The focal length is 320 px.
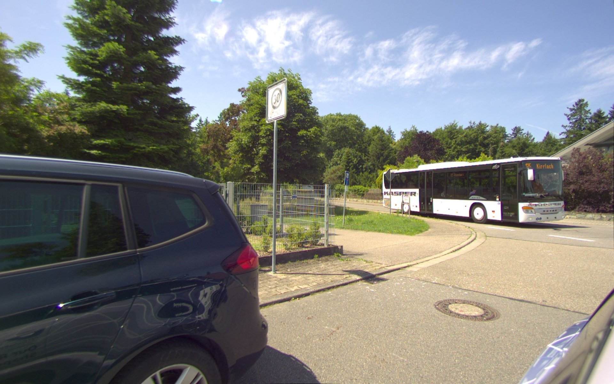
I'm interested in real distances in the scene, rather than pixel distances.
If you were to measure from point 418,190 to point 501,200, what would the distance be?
6211 millimetres

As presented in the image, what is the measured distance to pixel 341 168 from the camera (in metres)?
57.1

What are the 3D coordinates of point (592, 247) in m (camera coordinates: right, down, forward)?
(7.80, 1.54, 8.55)

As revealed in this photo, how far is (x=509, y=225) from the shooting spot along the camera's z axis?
1459 cm

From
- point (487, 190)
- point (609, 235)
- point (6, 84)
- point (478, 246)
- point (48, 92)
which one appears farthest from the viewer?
point (487, 190)

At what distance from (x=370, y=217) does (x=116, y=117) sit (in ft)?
42.0

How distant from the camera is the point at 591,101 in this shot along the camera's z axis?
74848mm

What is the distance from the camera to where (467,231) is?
11.9m

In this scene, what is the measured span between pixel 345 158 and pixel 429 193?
37759 millimetres

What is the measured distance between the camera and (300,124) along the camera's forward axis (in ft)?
66.6

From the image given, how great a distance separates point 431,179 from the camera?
818 inches

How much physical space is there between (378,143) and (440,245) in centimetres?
6815

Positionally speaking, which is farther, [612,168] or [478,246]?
[612,168]

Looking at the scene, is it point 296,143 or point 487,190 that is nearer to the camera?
point 487,190

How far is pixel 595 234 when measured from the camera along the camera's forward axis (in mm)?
11198

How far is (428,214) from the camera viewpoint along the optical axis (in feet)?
71.9

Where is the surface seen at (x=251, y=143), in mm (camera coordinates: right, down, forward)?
(-3421, -2880, 21152)

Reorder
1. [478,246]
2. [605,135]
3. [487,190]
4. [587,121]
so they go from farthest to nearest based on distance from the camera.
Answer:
[587,121]
[605,135]
[487,190]
[478,246]

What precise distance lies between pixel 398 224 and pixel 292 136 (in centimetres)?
954

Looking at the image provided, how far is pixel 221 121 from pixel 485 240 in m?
25.6

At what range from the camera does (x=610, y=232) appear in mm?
11884

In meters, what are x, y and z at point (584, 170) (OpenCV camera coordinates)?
(17.60, -1.09, 19.85)

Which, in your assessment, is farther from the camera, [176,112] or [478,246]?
[176,112]
